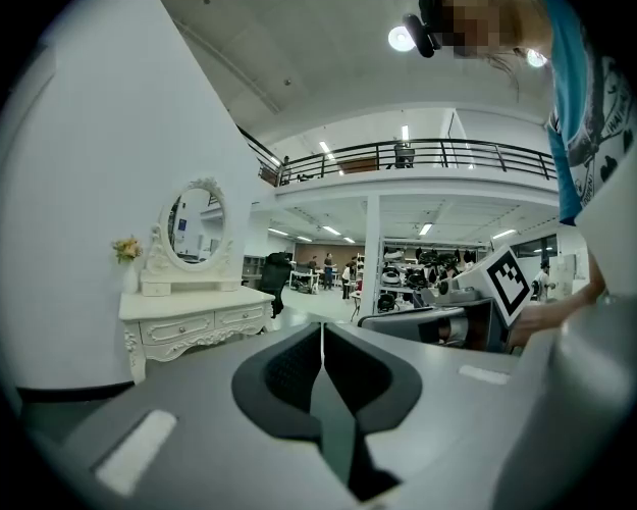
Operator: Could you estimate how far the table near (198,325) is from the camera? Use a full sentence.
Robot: The estimated depth of the table near (198,325) from the camera is 664 millimeters.
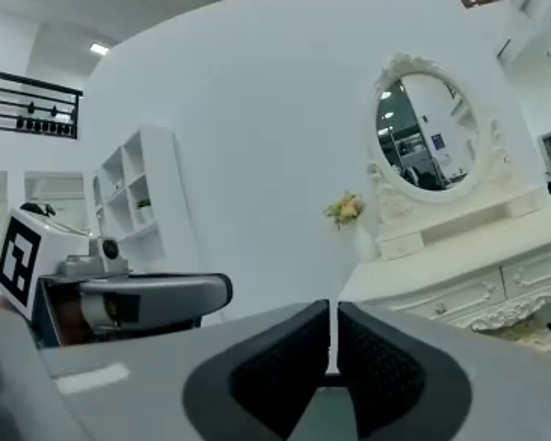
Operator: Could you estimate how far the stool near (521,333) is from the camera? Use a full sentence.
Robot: The estimated depth of the stool near (521,333) from the camera is 442 millimeters.
